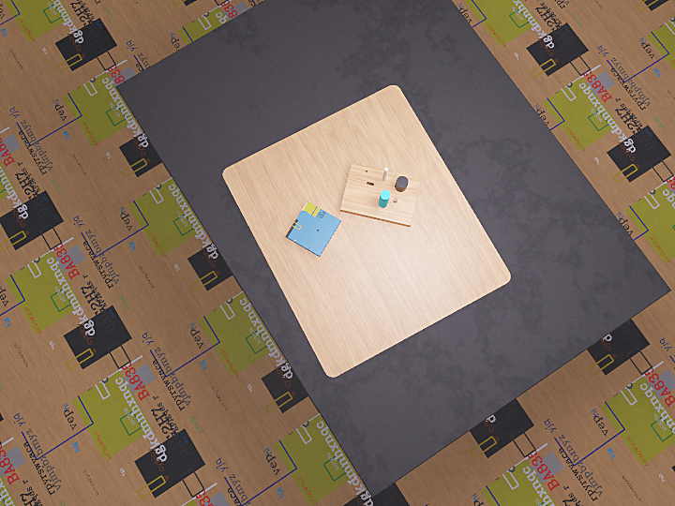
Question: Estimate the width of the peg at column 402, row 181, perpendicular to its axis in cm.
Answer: 2.2 centimeters

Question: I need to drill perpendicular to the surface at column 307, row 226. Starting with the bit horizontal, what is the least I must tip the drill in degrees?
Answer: 90 degrees

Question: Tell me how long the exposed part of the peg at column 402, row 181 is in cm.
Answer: 2.8 centimeters

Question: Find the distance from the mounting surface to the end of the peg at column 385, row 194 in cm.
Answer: 5.6 centimeters

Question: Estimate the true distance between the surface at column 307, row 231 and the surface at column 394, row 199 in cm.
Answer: 16.8 centimeters

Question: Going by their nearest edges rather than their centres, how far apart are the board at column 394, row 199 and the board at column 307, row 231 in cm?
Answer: 1.6 centimeters

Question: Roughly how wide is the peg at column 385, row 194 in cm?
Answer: 1.7 centimeters

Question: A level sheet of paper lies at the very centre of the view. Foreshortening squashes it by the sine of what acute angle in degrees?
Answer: 79 degrees

